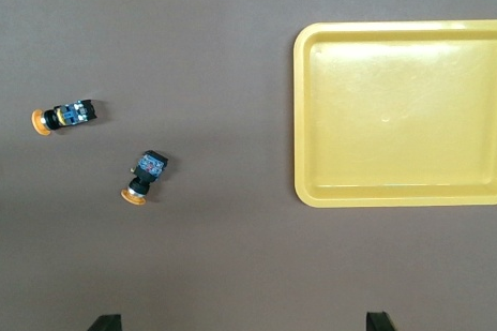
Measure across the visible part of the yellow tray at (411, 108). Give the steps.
Actual size ~ 26.3 cm
Edges: (413, 22), (416, 204)
Size in pixels = sqrt((416 - 413)**2 + (204 - 22)**2) = 182 px
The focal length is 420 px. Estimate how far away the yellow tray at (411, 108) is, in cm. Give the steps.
Depth = focal length * actual size / size in pixels = 420 * 26.3 / 182 = 60.7 cm
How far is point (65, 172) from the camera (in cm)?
64.7
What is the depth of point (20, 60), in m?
0.607
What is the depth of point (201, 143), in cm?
63.3
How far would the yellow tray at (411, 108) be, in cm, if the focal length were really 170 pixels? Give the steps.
Depth = focal length * actual size / size in pixels = 170 * 26.3 / 182 = 24.6 cm
